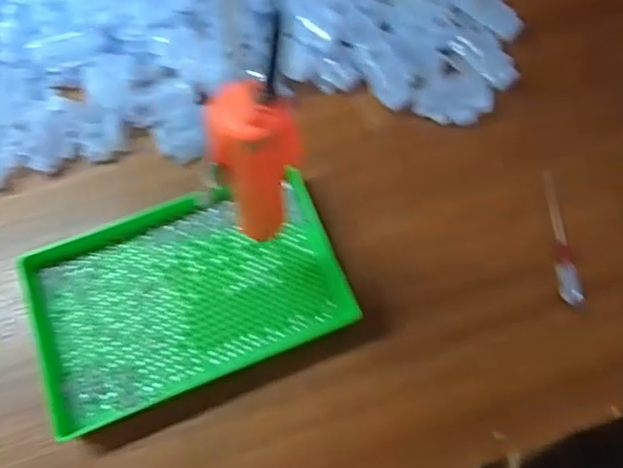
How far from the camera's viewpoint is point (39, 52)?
1.732 ft

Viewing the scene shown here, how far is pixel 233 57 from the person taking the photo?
0.547 meters

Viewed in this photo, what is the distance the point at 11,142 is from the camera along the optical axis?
1.701 ft

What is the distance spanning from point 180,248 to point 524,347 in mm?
296

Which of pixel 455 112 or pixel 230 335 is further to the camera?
pixel 455 112

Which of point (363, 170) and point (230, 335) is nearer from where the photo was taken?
point (230, 335)

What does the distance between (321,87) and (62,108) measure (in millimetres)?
242

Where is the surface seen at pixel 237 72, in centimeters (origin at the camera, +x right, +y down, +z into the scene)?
(-7.1, -15.4, 55.2)

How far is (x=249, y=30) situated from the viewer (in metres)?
0.549

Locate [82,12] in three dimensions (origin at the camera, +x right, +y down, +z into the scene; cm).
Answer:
(-21.0, -20.2, 51.6)

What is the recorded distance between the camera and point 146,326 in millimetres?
498

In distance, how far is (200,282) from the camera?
510 mm

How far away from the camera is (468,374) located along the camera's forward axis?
53.1 centimetres

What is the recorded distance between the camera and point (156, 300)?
0.503 meters

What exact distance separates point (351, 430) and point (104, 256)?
24.5 cm

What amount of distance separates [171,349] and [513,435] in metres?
0.276

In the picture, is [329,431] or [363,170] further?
[363,170]

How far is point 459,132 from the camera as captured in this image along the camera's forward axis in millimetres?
565

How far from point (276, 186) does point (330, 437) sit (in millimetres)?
238

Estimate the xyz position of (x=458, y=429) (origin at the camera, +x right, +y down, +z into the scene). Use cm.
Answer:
(11.3, 14.9, 51.7)

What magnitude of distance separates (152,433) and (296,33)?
36.5 centimetres
